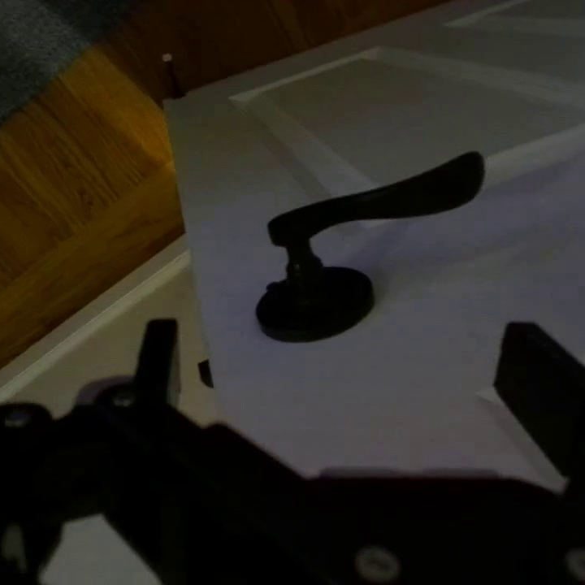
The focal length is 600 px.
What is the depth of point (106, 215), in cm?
122.8
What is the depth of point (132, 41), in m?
1.088
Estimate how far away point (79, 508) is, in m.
0.117
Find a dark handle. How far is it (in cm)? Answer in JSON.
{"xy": [439, 189], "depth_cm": 28.5}
